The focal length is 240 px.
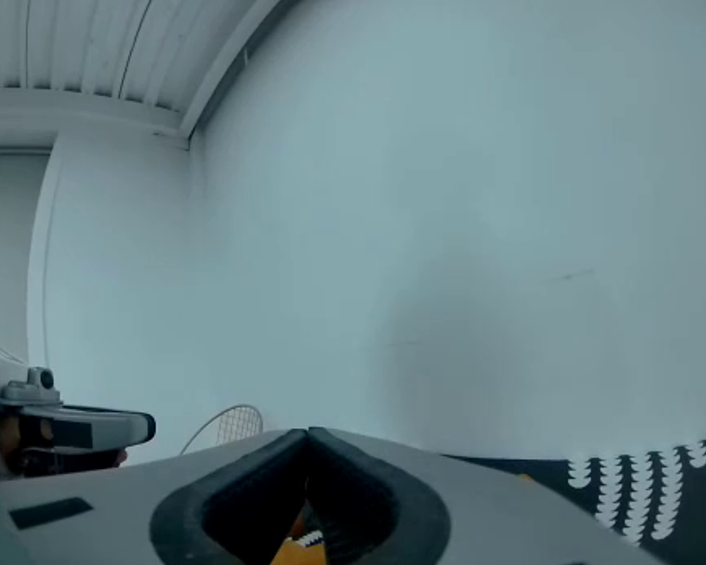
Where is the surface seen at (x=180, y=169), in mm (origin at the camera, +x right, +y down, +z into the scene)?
(-1232, -878, 1486)

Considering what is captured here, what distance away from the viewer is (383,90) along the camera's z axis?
27.17 inches

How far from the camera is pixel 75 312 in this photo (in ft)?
2.552

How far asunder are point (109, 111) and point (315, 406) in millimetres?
2310

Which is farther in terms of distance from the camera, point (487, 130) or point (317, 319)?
point (317, 319)

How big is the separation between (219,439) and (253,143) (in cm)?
152.5

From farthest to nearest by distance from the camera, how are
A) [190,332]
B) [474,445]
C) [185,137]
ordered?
[185,137]
[190,332]
[474,445]

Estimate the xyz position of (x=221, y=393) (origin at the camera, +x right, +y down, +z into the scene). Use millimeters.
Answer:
(-731, 632, 1181)

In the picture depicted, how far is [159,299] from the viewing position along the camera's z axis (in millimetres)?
1160

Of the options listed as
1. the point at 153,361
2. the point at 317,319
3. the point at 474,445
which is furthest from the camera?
the point at 153,361

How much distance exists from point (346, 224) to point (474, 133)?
42.4 centimetres

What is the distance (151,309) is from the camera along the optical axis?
1109 millimetres

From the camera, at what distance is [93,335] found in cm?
82.4

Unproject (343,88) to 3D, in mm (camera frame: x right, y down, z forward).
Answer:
(-8, -703, 787)

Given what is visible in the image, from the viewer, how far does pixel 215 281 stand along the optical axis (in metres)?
1.244

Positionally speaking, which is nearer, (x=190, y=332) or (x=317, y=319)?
(x=317, y=319)

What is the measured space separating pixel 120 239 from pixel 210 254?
0.571 m

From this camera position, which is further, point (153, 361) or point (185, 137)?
point (185, 137)

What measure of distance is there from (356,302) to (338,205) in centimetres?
31.6

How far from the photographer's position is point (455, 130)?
570mm

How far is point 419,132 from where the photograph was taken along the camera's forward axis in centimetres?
62.7

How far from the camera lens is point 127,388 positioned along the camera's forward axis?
88.1 cm

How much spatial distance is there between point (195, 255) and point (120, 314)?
1.933 feet
